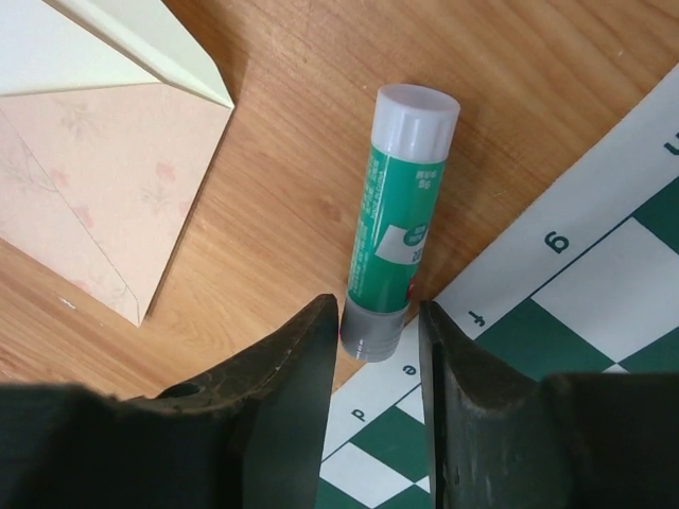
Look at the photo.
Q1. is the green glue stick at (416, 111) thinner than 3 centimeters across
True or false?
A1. True

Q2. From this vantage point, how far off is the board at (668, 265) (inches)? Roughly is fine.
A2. 5

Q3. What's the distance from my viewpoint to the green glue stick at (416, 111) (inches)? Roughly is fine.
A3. 4

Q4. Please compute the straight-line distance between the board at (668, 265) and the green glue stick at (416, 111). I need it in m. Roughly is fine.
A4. 0.08

